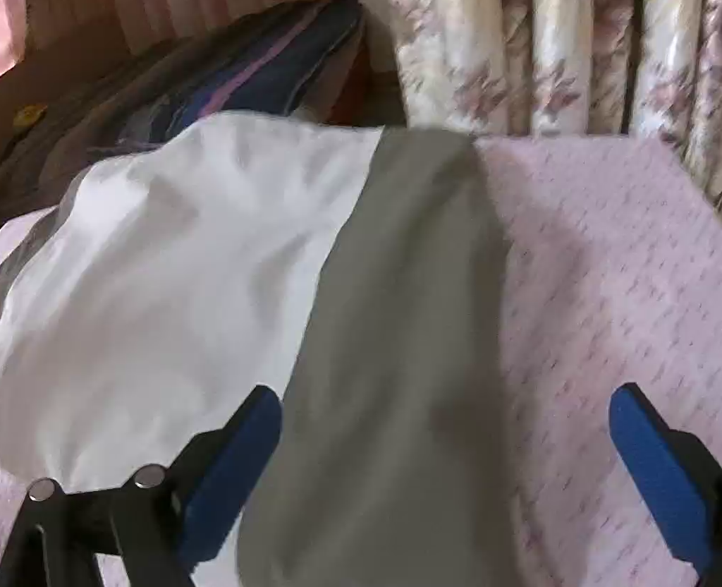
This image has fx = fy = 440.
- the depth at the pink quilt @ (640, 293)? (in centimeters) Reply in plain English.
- The camera is 22.6 centimetres from the pink quilt @ (640, 293).
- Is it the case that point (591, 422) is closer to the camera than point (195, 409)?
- Yes.
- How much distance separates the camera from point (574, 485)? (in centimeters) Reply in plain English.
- 16.7 centimetres, roughly.
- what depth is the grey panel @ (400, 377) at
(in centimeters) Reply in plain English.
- Looks like 20.4 centimetres.
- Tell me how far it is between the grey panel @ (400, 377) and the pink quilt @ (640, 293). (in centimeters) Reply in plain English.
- roughly 15.7 centimetres
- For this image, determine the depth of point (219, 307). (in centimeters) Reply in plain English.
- Looks like 25.7 centimetres.
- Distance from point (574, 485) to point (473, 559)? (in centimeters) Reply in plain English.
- 5.9 centimetres
